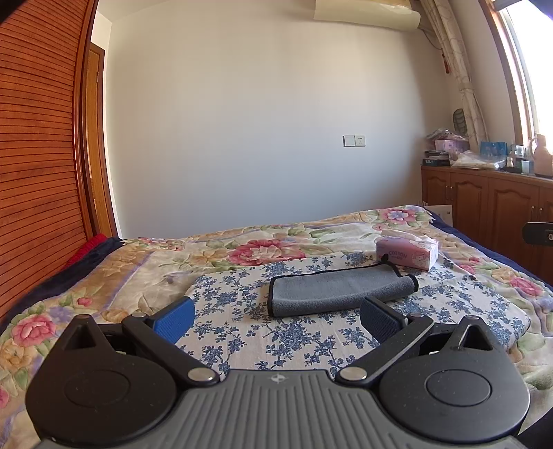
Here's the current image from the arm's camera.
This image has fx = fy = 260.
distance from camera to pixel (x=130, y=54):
4.5 ft
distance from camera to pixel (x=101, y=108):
4.7 ft
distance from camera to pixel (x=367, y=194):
5.9 ft
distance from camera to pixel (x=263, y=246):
3.0 ft
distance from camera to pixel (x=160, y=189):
5.6 ft
